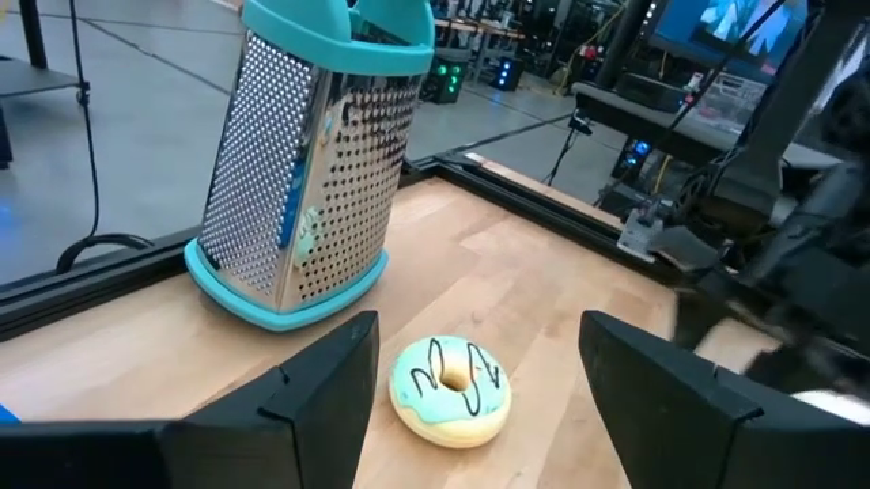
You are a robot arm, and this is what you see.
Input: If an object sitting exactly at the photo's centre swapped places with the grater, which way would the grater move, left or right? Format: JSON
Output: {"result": "right"}
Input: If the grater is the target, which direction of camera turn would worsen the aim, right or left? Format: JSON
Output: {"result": "right"}
